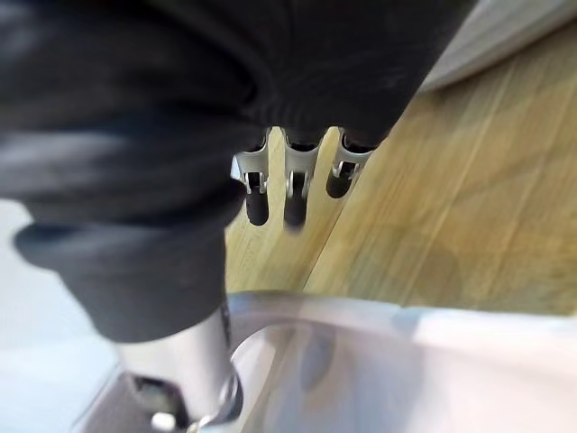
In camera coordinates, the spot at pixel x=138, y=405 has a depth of 4.4 inches.
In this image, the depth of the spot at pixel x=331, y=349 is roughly 5.9 inches.
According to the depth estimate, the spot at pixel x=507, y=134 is 4.0 inches from the camera.
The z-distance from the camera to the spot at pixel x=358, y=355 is 5.4 inches.
